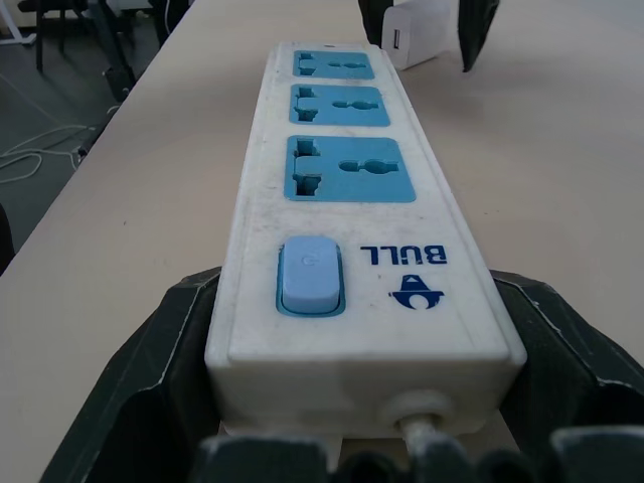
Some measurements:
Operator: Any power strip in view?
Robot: yes
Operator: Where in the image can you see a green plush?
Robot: not found
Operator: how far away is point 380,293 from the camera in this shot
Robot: about 2.8 inches
